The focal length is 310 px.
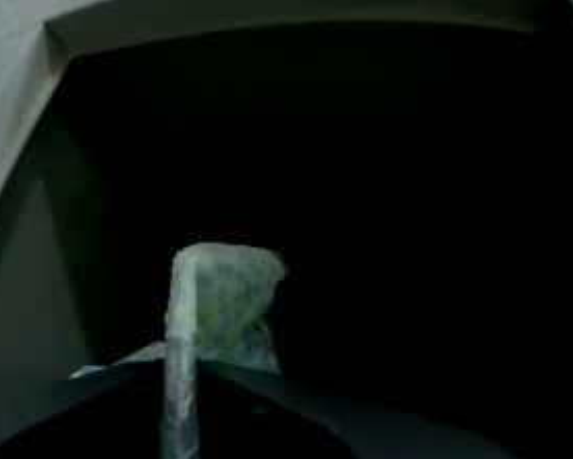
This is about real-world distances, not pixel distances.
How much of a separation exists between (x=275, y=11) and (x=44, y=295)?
0.671ft

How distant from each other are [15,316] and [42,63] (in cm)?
15.0

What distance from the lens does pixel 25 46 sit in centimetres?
11.4

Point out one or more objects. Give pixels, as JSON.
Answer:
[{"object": "plastic bag", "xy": [227, 291]}]

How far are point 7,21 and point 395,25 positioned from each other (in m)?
0.247

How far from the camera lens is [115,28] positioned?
0.126 metres

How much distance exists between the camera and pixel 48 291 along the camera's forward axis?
0.520 ft

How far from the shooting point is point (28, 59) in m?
0.114

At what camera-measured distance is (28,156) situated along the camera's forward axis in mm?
139

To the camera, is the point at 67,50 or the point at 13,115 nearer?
the point at 13,115

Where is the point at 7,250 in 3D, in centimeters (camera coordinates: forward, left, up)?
(12.6, 14.9, -1.4)

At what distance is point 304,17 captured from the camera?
12.0 centimetres

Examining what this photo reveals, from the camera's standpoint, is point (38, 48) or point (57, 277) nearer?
point (38, 48)

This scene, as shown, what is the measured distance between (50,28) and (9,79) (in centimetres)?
4.5

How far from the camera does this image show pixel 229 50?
0.458 feet

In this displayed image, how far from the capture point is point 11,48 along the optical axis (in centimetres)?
11.7

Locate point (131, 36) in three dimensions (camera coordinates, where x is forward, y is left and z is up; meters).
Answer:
(0.129, 0.073, 0.100)
